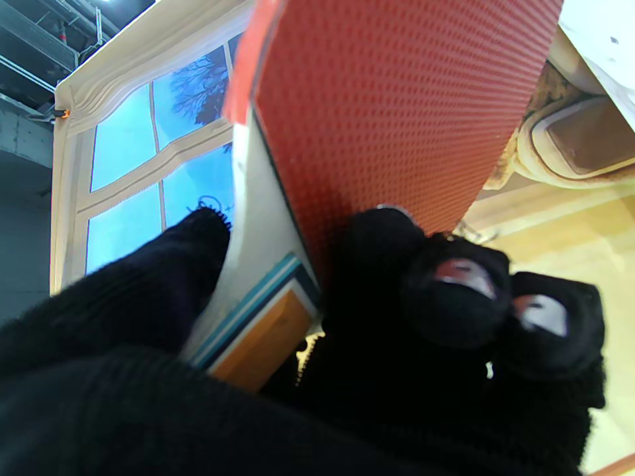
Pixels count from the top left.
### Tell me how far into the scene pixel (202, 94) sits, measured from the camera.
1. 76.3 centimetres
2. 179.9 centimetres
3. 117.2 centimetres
1. 76.3 centimetres

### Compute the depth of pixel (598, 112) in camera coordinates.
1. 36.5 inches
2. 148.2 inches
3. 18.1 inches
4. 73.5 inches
3. 18.1 inches

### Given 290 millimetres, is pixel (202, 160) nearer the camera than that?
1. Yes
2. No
2. No

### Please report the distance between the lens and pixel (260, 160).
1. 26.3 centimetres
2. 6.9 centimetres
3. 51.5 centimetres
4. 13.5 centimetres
2. 6.9 centimetres

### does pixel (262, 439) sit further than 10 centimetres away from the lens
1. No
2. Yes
1. No

